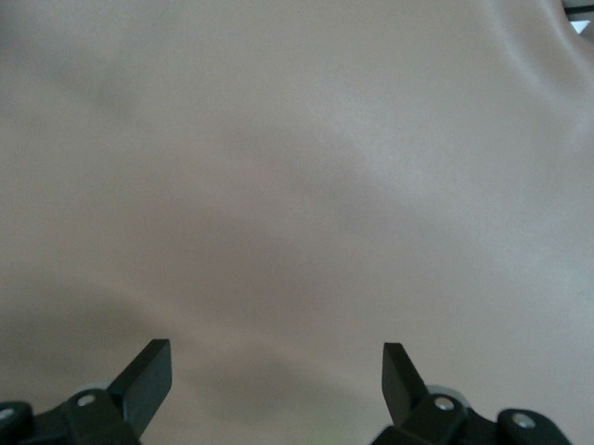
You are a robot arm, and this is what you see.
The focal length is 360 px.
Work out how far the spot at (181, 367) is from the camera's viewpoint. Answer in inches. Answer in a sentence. The z-distance from the camera to the spot at (181, 367) is 20.3 in.
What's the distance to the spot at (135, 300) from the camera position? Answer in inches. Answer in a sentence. From the lens, the spot at (135, 300) is about 17.9 in away.
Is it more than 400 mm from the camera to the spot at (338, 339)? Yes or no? Yes
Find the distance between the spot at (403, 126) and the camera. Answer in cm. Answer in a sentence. The spot at (403, 126) has a depth from the camera of 43.7 cm.
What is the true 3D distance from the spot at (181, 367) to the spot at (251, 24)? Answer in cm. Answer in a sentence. The actual distance between the spot at (181, 367) and the spot at (251, 24) is close to 45.1 cm.
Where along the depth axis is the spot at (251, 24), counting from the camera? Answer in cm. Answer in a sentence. The camera sees the spot at (251, 24) at a depth of 35.4 cm.
